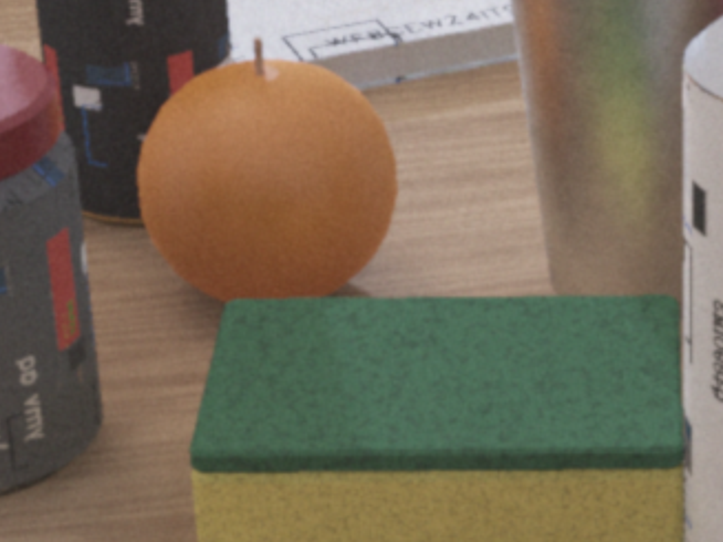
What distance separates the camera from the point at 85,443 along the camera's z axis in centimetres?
72.3

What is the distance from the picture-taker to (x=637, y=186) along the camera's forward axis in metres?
0.751

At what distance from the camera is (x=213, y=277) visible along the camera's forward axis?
770mm

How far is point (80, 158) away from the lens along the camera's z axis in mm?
830
